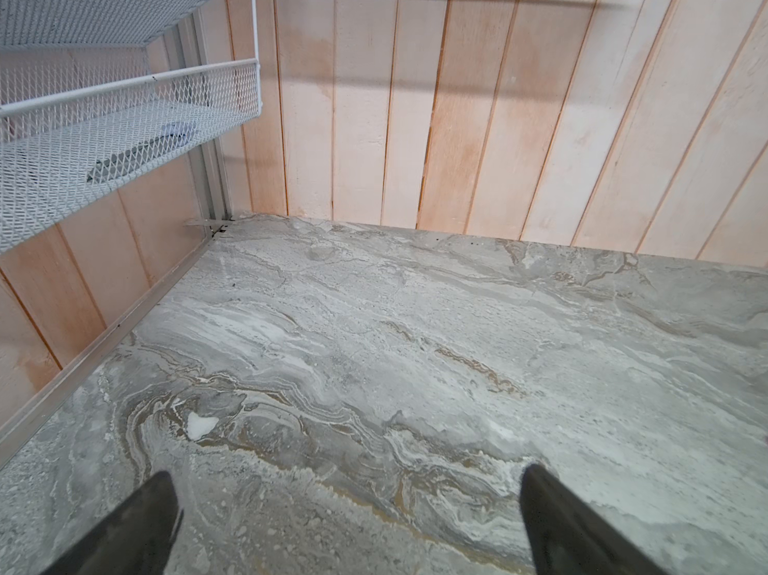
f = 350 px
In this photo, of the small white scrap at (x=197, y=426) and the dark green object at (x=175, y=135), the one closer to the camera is the small white scrap.
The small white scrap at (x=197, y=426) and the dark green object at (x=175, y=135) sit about 20cm from each other.
